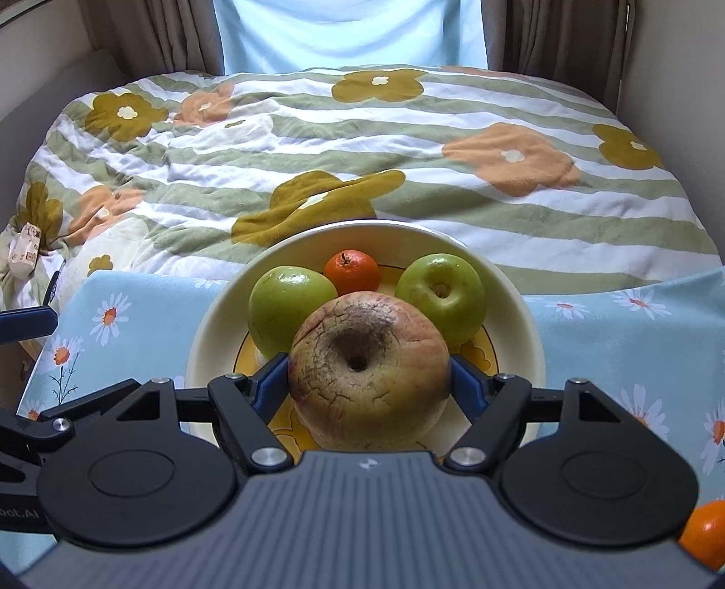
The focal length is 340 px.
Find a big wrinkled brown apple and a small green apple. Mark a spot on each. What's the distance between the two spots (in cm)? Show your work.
Big wrinkled brown apple: pixel (368, 375), depth: about 11.1 cm
Small green apple: pixel (442, 285), depth: about 16.9 cm
Difference across the image: about 4.8 cm
Depth difference = 16.9 - 11.1 = 5.8 cm
Distance = sqrt(difference across the image^2 + depth difference^2) = sqrt(4.8^2 + 5.8^2) = 7.5 cm
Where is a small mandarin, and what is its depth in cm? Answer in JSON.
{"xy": [351, 271], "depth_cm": 20.5}
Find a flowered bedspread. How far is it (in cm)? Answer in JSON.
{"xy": [182, 174], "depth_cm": 70.6}
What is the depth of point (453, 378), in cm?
11.5
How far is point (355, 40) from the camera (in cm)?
110.3
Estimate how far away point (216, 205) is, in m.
0.613
